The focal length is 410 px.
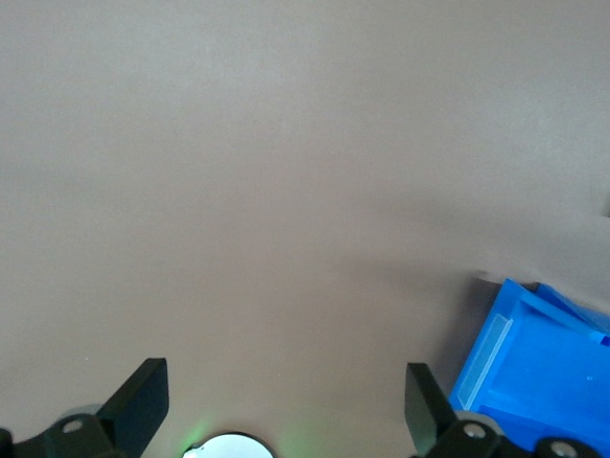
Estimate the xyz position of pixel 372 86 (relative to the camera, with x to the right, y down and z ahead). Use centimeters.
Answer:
(9.1, -19.2, 54.6)

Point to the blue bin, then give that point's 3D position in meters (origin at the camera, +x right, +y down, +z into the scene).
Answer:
(549, 367), at (0.383, 0.217, 0.618)

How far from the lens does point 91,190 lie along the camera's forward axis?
611mm

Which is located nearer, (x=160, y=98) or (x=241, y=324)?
(x=160, y=98)

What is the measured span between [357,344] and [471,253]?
0.22 meters

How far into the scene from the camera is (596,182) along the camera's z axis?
55.2cm

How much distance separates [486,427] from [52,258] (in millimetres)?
699

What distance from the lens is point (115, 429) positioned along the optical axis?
0.378ft

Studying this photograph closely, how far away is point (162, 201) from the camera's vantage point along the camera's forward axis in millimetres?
606

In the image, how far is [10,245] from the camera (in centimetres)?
64.2

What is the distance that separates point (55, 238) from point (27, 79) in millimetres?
233

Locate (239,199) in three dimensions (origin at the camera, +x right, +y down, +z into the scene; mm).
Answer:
(-95, -43, 596)

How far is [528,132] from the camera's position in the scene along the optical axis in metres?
0.55

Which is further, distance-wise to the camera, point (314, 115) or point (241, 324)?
point (241, 324)

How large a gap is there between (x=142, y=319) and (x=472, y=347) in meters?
0.53

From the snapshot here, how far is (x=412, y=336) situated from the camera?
624 millimetres

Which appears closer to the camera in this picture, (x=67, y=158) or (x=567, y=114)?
(x=567, y=114)

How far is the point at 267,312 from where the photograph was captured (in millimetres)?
634
